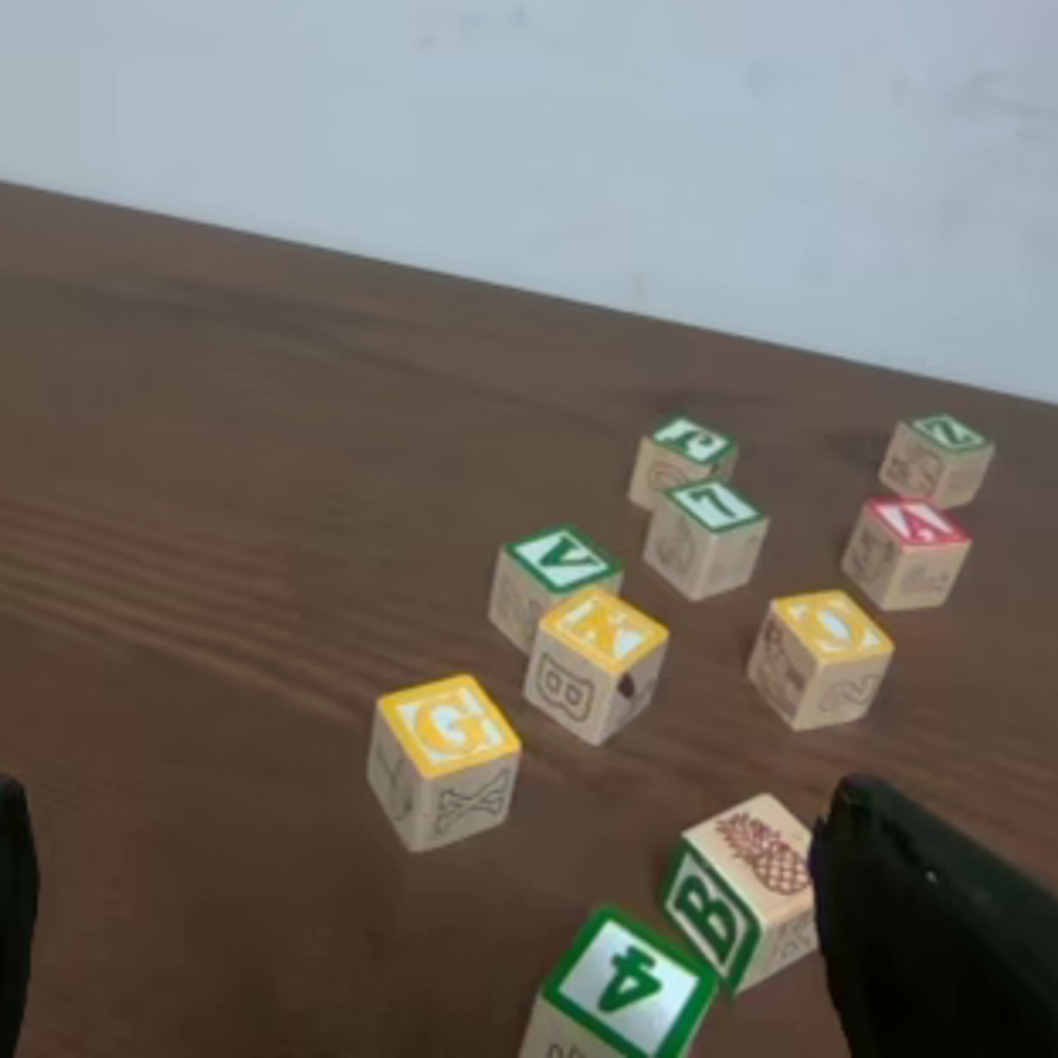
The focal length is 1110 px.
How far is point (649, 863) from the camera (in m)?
0.30
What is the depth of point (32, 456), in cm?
43.0
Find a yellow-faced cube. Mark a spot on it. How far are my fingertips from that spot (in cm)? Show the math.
Where the fingertips would meet: pixel (407, 841), depth: about 9.5 cm
Yellow-faced cube: pixel (822, 656), depth: about 33.3 cm
Ahead = object depth - fingertip depth = 33.3 - 9.5 = 23.8 cm
Right of the fingertips: about 12.3 cm
Down from the fingertips: about 2.8 cm
Total distance = sqrt(ahead^2 + right^2 + down^2) = sqrt(23.8^2 + 12.3^2 + 2.8^2) = 26.9 cm
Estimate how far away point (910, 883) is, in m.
0.08
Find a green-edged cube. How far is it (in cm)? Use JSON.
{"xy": [737, 900], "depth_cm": 25.6}
